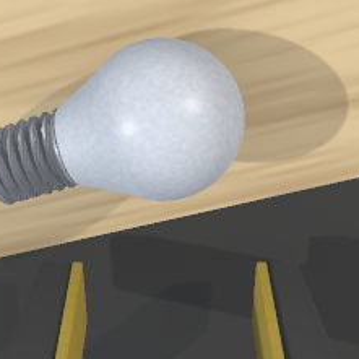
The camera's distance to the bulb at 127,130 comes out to 8.8 centimeters.
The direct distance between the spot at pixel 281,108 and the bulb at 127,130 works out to 3.3 centimeters.
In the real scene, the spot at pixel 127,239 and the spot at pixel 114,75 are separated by 4.5 centimeters, point to point.
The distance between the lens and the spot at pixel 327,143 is 11.4 centimeters.
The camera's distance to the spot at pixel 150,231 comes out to 12.6 centimeters.
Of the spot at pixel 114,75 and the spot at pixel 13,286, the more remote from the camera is the spot at pixel 13,286.
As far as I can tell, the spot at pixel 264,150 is 11.5 centimeters from the camera.
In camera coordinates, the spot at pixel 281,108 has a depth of 11.0 centimeters.
